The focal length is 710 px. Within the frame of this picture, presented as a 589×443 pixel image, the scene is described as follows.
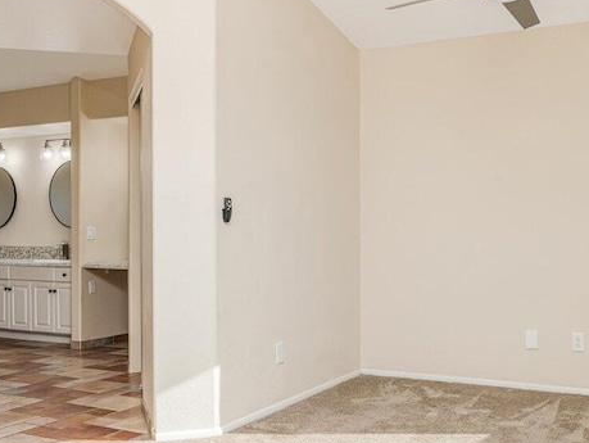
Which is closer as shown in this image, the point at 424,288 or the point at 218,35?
the point at 218,35

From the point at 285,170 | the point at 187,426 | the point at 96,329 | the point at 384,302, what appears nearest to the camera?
the point at 187,426

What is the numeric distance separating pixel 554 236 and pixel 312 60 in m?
2.04

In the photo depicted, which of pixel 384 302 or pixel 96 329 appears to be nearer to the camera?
pixel 384 302

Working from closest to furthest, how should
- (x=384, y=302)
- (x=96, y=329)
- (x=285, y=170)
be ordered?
(x=285, y=170) < (x=384, y=302) < (x=96, y=329)

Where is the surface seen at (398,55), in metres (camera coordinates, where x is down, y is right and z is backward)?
(-1.25, 0.79, -5.34)

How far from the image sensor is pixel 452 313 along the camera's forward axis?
5.10m

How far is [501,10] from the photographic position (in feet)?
15.2

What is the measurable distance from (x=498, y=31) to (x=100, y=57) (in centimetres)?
332

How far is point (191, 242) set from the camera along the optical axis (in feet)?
12.2

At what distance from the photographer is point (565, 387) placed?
4710 mm

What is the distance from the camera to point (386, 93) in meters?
5.38

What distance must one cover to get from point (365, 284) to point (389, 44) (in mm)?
1833

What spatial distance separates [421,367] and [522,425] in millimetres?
1350

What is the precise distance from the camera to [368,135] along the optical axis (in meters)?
5.44

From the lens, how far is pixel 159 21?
3.70m

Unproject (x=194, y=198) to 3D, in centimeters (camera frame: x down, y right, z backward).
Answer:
(-12, -52, -371)

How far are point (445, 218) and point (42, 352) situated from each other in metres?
4.00

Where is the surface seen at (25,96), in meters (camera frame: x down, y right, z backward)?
(-1.30, -2.81, -7.46)

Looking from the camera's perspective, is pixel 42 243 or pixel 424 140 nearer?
pixel 424 140

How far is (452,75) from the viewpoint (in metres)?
5.14

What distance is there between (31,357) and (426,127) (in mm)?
4042

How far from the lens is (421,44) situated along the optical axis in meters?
5.24
